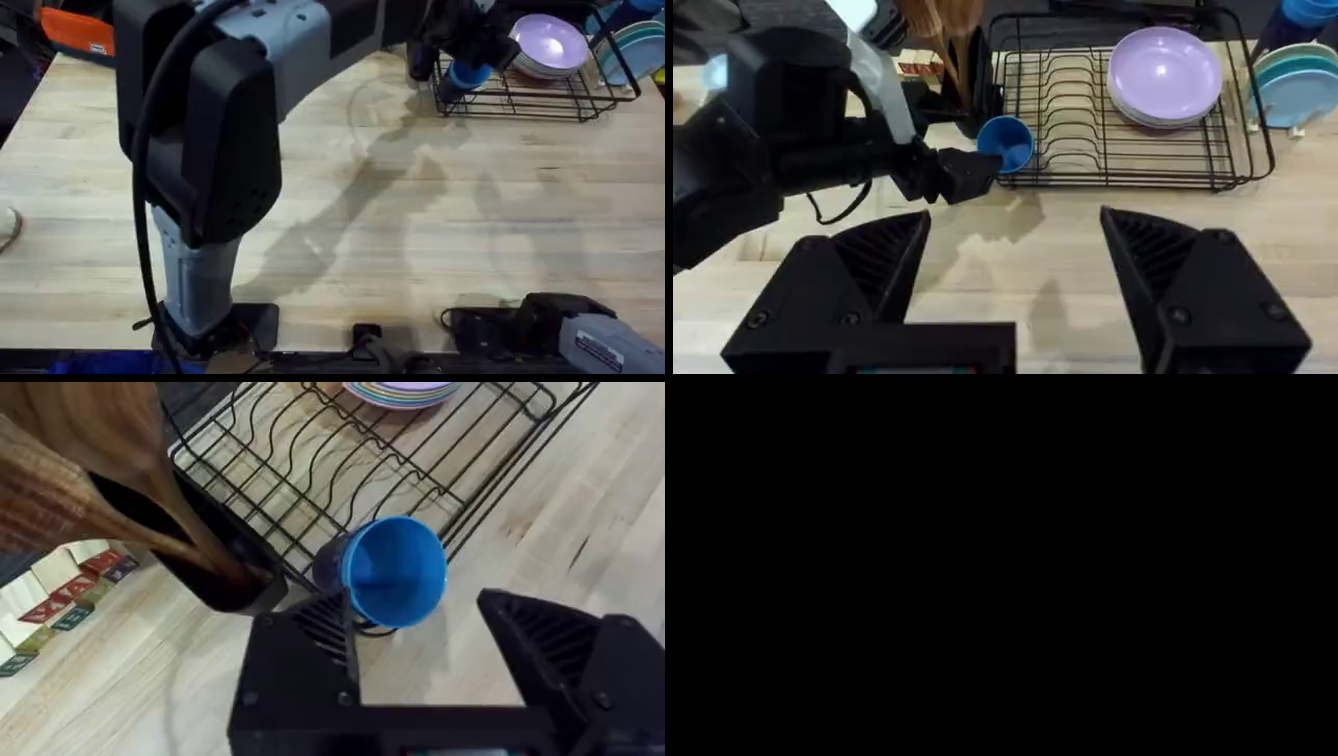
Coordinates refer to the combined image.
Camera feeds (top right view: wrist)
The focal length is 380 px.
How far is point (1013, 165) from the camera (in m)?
0.559
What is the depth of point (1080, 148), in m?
0.637
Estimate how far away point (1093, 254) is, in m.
0.569
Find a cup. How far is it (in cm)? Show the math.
Position in the image: (1006, 142)
Edge pixels: (986, 122), (1027, 164)
Span in pixels = sqrt((1027 - 986)^2 + (164 - 122)^2) = 59 px
Physical span ≈ 8.5 cm
Depth = focal length * physical span / span in pixels = 380 * 8.5 / 59 = 54.7 cm
